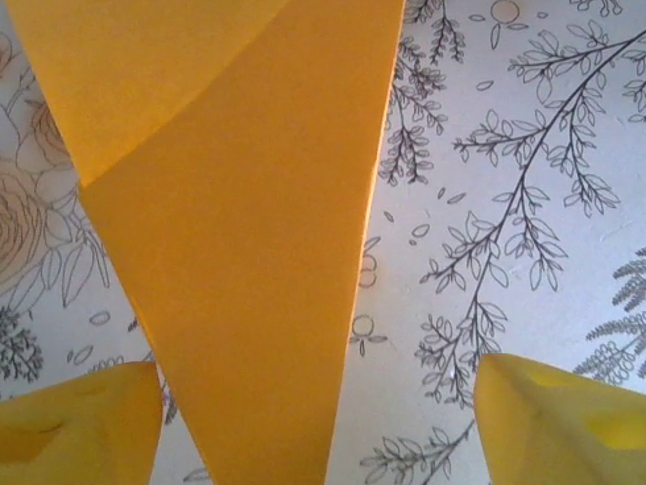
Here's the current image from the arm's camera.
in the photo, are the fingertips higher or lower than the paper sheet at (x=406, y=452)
higher
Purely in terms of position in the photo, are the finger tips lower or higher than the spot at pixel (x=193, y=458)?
higher
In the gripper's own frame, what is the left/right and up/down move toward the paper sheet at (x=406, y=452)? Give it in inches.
right 0.9 in / down 1.6 in
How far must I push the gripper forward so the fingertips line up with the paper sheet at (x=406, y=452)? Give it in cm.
approximately 1.7 cm
